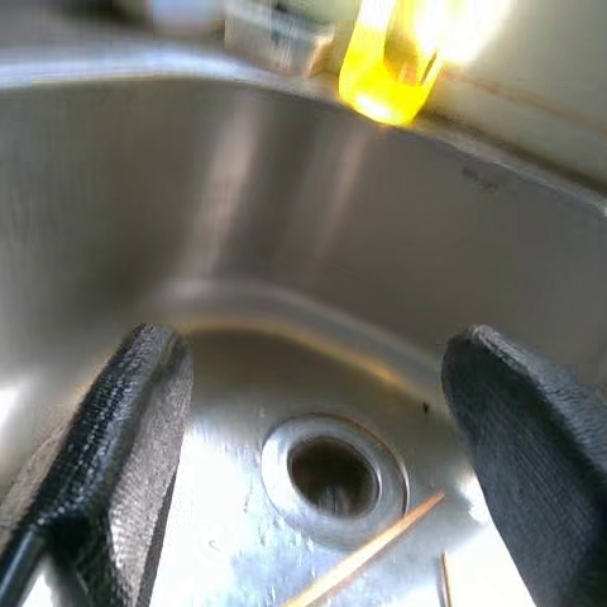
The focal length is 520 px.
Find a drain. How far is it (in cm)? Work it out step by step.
Location: (335, 473)
Opposite edges: (278, 426), (381, 528)
Span in the image = √((381 - 278)² + (528 - 426)²) = 145 px
Physical span ≈ 9.8 cm
Depth = focal length · physical span / span in the image = 520 · 9.8 / 145 = 35.1 cm
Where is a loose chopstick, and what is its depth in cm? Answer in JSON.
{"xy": [363, 551], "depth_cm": 32.2}
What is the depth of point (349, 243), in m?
0.42
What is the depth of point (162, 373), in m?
0.08
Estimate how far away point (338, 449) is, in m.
0.38
